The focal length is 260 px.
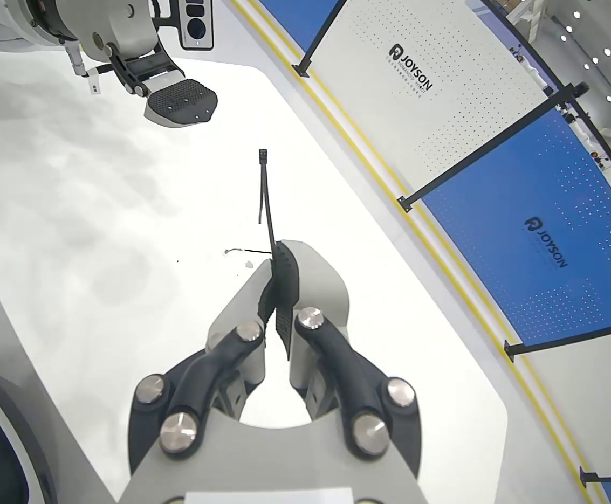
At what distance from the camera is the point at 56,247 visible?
0.750ft

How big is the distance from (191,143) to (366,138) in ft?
7.044

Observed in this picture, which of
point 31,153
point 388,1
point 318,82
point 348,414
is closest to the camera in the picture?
point 348,414

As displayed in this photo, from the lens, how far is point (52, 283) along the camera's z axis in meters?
0.216

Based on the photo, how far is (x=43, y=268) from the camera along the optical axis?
0.707 feet

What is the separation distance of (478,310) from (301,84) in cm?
233.5

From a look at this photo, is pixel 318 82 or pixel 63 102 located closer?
pixel 63 102

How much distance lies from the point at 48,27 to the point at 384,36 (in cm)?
239.0

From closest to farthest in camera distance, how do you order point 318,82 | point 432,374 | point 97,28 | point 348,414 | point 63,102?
point 348,414, point 97,28, point 63,102, point 432,374, point 318,82

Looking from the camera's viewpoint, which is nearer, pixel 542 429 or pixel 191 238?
pixel 191 238

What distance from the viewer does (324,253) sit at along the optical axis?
453mm

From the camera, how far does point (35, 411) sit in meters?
0.175

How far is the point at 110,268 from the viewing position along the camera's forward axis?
0.822 ft

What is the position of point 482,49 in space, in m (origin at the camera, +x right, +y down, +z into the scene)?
(1.181, -1.333, 1.657)

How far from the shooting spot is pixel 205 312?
29.0 cm

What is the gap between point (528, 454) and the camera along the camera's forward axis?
1673 mm

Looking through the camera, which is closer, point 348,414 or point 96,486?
point 348,414

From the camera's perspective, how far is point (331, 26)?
6.827 feet

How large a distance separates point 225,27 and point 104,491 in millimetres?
2598

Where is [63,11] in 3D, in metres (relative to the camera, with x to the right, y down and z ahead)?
(-0.176, -0.178, 0.152)

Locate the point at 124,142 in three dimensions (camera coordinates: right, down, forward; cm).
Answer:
(-24.4, -14.3, 31.7)

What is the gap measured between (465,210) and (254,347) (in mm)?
2151

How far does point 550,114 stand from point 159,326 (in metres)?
2.119
